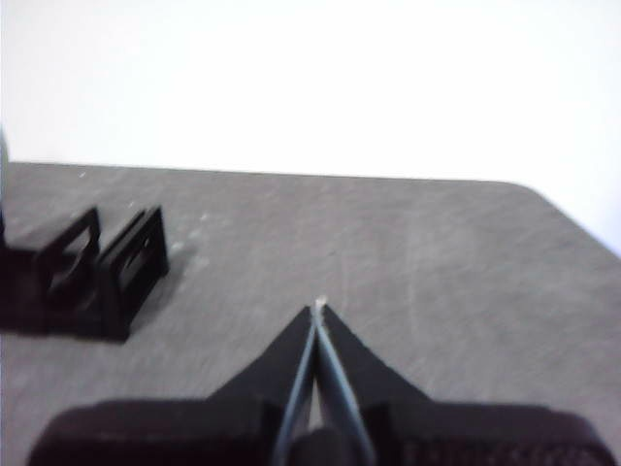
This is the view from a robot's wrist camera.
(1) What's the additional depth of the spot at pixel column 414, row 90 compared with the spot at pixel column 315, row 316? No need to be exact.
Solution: Approx. 58 centimetres.
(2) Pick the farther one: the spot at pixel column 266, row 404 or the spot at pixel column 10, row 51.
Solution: The spot at pixel column 10, row 51.
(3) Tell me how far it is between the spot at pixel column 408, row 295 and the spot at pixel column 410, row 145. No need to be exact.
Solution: Approx. 36 centimetres.
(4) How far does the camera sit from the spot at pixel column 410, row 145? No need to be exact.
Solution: Approx. 74 centimetres.
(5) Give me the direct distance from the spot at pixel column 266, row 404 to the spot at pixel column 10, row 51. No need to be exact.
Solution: Approx. 82 centimetres.
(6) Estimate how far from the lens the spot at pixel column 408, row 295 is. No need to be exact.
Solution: Approx. 45 centimetres.
